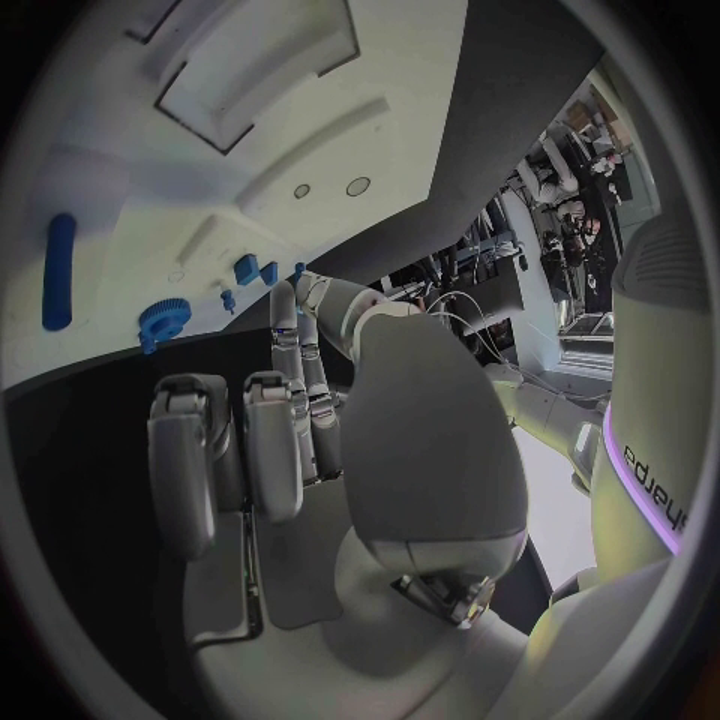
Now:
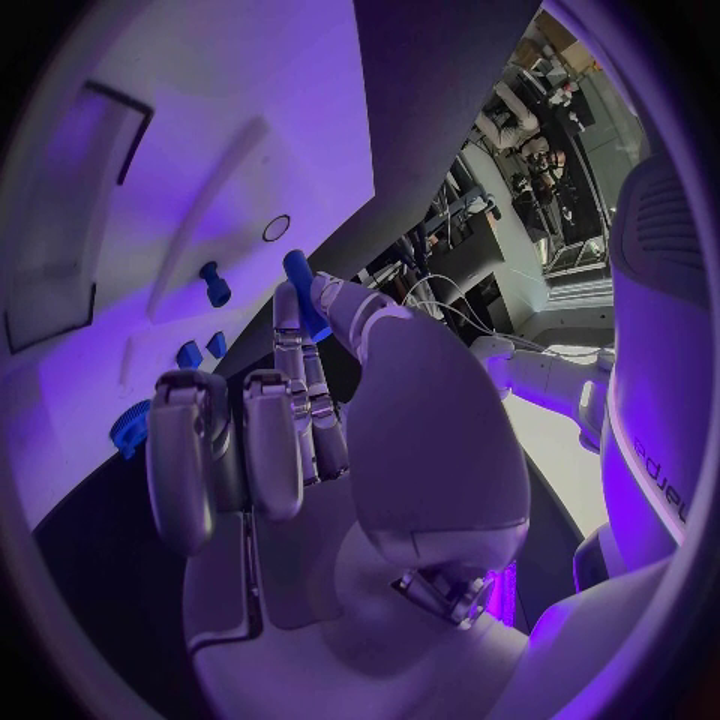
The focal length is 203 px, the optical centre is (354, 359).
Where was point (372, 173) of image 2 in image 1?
[432, 178]
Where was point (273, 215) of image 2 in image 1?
[360, 174]
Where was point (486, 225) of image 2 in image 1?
[512, 271]
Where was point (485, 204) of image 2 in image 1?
[514, 250]
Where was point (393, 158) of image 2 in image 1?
[450, 172]
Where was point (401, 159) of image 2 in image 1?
[455, 175]
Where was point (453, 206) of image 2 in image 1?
[484, 243]
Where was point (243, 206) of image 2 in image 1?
[348, 154]
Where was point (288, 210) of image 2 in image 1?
[371, 176]
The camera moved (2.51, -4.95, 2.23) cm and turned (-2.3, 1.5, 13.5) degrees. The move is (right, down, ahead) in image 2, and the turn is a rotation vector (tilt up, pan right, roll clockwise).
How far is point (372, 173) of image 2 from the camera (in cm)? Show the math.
Same point in image 1: (432, 178)
Lens distortion: too large to triangulate
Depth ~ 15.7 cm
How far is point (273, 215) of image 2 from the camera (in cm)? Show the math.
Same point in image 1: (360, 174)
Lens distortion: too large to triangulate
Depth ~ 11.3 cm
